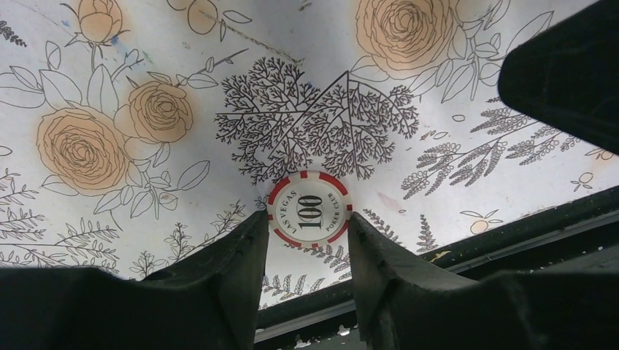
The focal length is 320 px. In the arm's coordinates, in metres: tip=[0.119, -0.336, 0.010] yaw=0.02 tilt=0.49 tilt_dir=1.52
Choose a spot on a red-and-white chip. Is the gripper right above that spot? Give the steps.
Red-and-white chip: at (310, 205)
Where the gripper would land: (306, 217)
Gap right in the picture ≈ 0.002 m
Gap up in the picture ≈ 0.007 m
Picture right, in the arm's axes = (cos(yaw), sin(yaw)) = (cos(0.02), sin(0.02)) = (1.000, 0.020)
Picture up, in the arm's axes = (-sin(yaw), cos(yaw)) = (-0.020, 1.000)
Move = gap right × picture right + gap up × picture up = 0.002 × (1.000, 0.020) + 0.007 × (-0.020, 1.000) = (0.002, 0.007) m
New position = tip + move = (0.119, -0.336) + (0.002, 0.007) = (0.121, -0.329) m
Length of the move = √(0.002² + 0.007²) = 0.007 m
Lined up (within 0.02 m)? 0.007 < 0.02, so yes
